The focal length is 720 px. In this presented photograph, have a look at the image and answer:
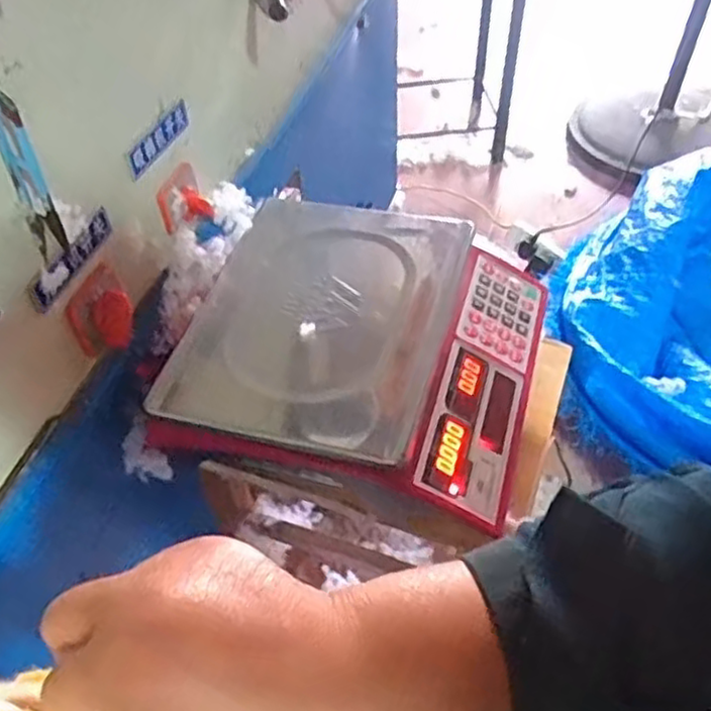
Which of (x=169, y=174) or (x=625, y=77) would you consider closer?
(x=169, y=174)

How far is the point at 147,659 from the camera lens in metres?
0.218

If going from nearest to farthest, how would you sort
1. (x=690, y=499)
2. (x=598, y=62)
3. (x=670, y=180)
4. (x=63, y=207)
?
(x=690, y=499) → (x=63, y=207) → (x=670, y=180) → (x=598, y=62)

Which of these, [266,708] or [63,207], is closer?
[266,708]

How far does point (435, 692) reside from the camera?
0.806ft

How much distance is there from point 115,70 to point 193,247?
16.2cm

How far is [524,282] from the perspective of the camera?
2.431 ft

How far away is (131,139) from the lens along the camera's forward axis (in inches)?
23.96

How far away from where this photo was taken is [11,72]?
464 millimetres

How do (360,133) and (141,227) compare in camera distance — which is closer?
(141,227)

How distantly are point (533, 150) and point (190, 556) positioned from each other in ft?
5.283

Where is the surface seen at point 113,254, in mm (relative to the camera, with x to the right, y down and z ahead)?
(-202, -85, 601)

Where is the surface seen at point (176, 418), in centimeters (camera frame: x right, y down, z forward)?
(-14.8, 5.2, 59.5)

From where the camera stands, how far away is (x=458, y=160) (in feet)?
5.557

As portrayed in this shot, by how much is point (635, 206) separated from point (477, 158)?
48.0 cm

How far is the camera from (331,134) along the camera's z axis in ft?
4.593

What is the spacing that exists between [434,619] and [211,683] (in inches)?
3.08

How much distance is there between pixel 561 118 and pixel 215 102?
3.910ft

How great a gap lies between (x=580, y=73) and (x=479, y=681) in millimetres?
1630

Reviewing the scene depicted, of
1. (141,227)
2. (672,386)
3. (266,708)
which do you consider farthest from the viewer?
(672,386)

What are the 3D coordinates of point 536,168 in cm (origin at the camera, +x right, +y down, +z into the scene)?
(42.1, -43.5, 167.5)

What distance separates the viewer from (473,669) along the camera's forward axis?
9.88 inches

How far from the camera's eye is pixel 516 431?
2.159ft
